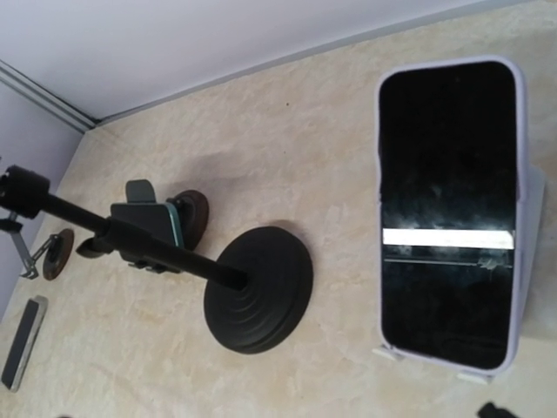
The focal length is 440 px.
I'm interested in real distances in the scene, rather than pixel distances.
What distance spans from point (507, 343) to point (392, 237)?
0.251 ft

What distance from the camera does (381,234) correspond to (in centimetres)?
22.8

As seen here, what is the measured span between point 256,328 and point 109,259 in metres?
0.32

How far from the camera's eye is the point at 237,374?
0.36m

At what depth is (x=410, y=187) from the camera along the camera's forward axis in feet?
0.70

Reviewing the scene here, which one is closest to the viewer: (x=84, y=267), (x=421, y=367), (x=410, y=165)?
(x=410, y=165)

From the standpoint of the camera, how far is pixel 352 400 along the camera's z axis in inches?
11.17

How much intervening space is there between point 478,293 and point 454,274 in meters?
0.01

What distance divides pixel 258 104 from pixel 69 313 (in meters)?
0.40

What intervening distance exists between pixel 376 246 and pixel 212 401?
0.624 feet

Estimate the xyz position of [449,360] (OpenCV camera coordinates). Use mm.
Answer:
(88, 76, 209)

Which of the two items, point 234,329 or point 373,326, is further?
point 234,329

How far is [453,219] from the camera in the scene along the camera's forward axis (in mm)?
200

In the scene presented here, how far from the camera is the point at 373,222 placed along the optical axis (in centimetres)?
34.0

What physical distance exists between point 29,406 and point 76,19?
1.897 ft

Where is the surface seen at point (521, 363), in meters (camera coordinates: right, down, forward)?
(0.142, 0.088, 0.227)

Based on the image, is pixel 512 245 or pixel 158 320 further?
pixel 158 320

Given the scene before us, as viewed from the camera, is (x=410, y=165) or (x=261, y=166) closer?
(x=410, y=165)

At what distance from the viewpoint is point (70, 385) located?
20.23 inches

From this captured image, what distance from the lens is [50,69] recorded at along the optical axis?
0.78 metres

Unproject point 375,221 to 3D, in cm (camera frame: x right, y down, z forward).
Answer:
(7.8, 0.9, 33.8)

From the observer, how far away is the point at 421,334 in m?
0.22

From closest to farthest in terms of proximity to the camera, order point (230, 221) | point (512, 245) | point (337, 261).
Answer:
point (512, 245), point (337, 261), point (230, 221)
